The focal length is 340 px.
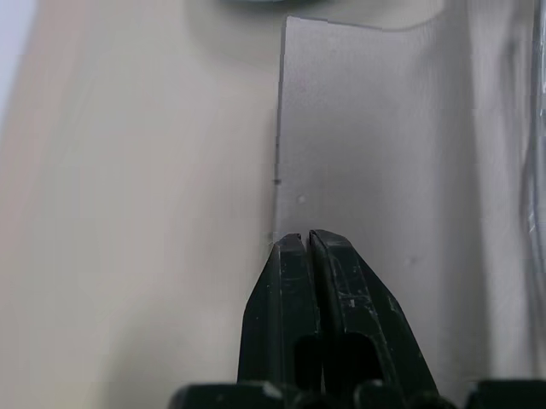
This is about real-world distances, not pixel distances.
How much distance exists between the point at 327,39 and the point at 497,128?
66 mm

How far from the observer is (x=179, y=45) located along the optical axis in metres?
0.208

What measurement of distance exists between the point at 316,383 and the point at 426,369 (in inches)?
0.75

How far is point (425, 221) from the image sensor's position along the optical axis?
105mm

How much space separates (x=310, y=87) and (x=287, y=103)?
0.42 inches

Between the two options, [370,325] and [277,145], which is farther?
[277,145]

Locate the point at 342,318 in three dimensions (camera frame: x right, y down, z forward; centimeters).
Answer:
(1.3, 2.1, 6.3)

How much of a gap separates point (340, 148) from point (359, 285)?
57 mm

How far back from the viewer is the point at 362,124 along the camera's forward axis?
0.116 m

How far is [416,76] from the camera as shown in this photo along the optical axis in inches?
4.67

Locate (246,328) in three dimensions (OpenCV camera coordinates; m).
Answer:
(-0.005, 0.022, 0.061)

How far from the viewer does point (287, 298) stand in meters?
0.065

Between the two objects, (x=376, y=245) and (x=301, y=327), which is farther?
(x=376, y=245)

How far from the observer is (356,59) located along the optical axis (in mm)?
121

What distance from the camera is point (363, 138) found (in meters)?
0.115

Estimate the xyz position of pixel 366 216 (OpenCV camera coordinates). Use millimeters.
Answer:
(30, 3, 108)

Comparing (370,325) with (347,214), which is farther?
(347,214)

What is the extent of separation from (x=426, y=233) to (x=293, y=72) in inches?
2.79

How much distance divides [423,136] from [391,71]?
0.027m

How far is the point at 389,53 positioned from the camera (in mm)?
121

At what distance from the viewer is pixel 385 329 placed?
62 mm
